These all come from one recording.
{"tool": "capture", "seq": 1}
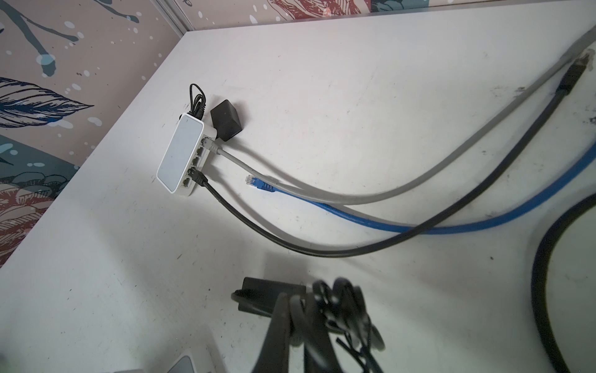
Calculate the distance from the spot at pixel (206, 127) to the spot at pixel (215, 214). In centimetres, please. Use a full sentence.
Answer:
The Euclidean distance from the spot at pixel (206, 127) to the spot at pixel (215, 214) measures 11.3 centimeters.
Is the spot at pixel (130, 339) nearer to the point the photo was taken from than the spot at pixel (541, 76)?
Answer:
Nope
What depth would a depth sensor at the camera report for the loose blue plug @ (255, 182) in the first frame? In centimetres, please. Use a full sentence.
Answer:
Measured from the camera, the loose blue plug @ (255, 182) in the first frame is 26.1 centimeters away.
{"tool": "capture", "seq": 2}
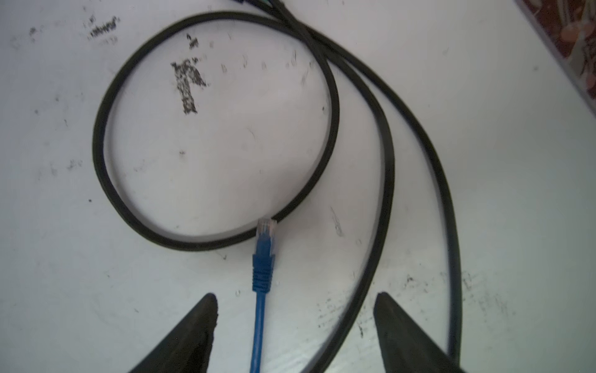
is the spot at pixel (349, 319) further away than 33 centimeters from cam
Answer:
Nope
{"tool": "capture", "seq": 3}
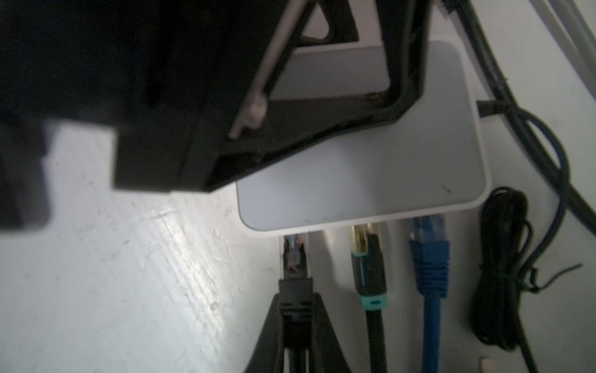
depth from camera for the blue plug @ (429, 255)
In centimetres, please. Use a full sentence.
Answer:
The distance from the camera to the blue plug @ (429, 255) is 8.8 centimeters.
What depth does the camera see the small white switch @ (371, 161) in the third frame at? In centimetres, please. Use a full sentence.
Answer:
The small white switch @ (371, 161) in the third frame sits 8.1 centimeters from the camera.
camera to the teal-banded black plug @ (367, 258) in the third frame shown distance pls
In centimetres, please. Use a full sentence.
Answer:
The teal-banded black plug @ (367, 258) in the third frame shown sits 8.4 centimeters from the camera.
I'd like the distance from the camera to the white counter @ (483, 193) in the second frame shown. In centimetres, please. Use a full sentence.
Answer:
The distance between the lens and the white counter @ (483, 193) in the second frame shown is 15.5 centimeters.
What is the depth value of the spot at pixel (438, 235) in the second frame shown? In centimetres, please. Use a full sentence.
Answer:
The distance between the lens and the spot at pixel (438, 235) in the second frame shown is 15.1 centimeters.
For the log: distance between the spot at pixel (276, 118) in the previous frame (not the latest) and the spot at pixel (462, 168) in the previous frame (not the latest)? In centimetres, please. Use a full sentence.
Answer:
Between the spot at pixel (276, 118) in the previous frame (not the latest) and the spot at pixel (462, 168) in the previous frame (not the latest), the distance is 14.7 centimeters.
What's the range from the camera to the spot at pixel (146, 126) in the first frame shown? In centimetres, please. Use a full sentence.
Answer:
The range from the camera to the spot at pixel (146, 126) in the first frame shown is 44.7 centimeters.
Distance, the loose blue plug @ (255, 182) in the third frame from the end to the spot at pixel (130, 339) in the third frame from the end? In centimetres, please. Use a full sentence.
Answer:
The distance from the loose blue plug @ (255, 182) in the third frame from the end to the spot at pixel (130, 339) in the third frame from the end is 22.5 centimeters.
